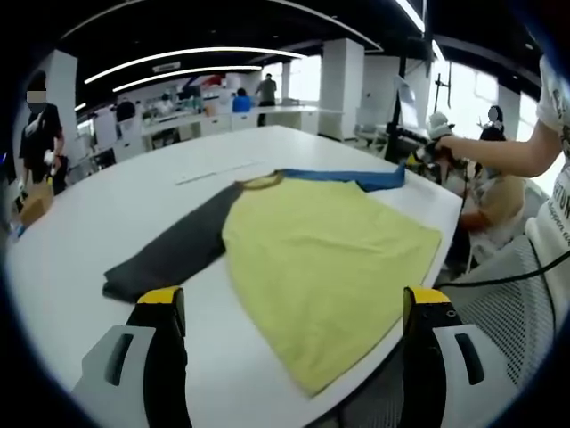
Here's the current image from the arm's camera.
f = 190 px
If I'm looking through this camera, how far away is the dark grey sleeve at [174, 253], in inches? 10.0in
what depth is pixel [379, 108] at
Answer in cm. 394.3cm
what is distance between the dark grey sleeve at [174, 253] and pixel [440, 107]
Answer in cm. 463.3cm
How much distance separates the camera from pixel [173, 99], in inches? 164.2in
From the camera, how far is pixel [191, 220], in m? 0.329m
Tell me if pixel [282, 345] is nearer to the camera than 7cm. no
